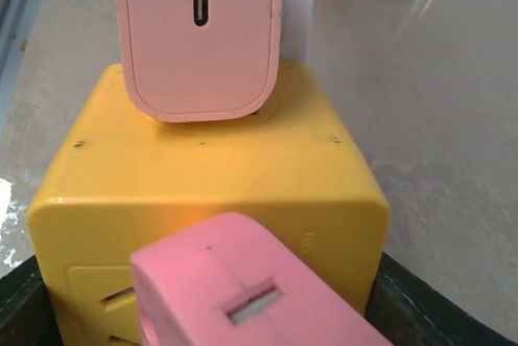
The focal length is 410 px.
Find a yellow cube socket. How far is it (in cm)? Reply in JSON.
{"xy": [131, 178], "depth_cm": 6.7}
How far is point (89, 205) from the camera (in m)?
0.06
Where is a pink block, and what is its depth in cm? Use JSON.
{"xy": [198, 277], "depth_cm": 5.2}
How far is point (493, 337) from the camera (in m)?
0.06
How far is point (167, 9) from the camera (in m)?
0.07
